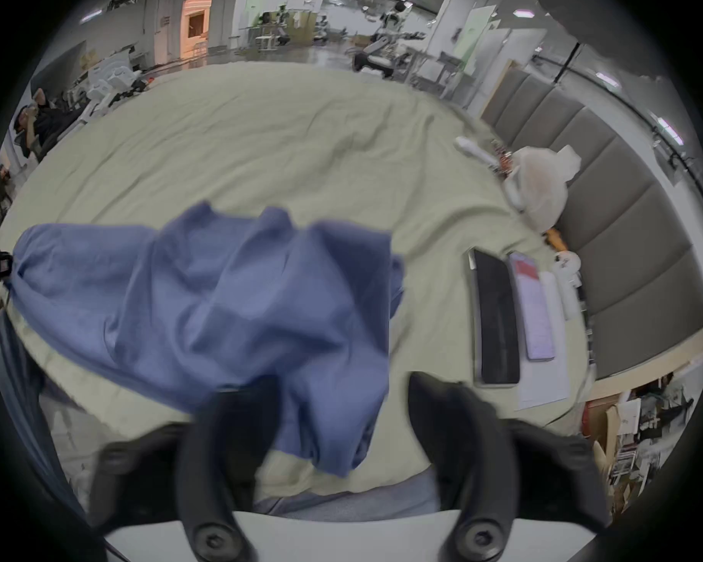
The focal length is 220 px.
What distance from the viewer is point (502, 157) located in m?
0.479

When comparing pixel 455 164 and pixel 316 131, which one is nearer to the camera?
pixel 316 131

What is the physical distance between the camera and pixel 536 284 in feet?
0.860

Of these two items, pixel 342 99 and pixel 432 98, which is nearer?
pixel 342 99

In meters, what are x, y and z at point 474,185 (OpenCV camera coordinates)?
(0.229, -0.177, 0.338)

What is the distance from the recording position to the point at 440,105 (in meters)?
0.597

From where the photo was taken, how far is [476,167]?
1.258 ft

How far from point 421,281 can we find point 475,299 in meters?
0.068

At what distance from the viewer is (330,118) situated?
0.321 meters

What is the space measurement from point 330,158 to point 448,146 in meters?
0.307

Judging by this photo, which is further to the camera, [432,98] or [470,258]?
[432,98]

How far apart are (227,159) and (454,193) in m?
0.329

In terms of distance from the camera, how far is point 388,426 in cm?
14.4

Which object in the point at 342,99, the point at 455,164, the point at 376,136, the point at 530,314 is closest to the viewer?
the point at 530,314

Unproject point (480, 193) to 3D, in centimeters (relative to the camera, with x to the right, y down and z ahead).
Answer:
(23.4, -15.9, 33.1)

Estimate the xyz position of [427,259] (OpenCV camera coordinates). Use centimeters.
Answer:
(8.1, -2.3, 22.3)

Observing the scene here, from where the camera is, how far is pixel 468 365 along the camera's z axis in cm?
18.3

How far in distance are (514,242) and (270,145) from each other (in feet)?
1.336

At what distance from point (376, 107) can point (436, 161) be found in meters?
0.220

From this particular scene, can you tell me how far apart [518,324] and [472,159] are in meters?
0.380

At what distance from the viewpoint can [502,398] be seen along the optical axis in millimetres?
176

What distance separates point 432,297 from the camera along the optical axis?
204 millimetres

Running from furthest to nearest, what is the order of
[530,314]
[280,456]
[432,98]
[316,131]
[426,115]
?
[432,98] → [426,115] → [316,131] → [530,314] → [280,456]
